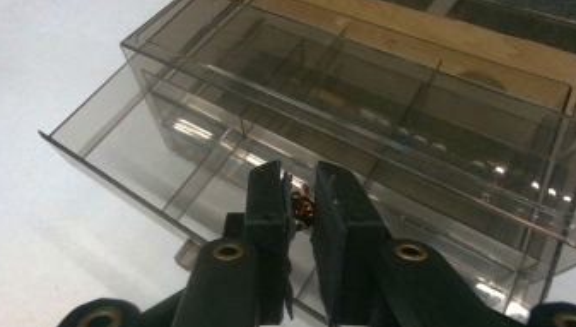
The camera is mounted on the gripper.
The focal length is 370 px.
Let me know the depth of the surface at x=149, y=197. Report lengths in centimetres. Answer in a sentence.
The camera is 26.7 cm from the surface at x=149, y=197.
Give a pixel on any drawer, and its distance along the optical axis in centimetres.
x=158, y=151, 29.0 cm
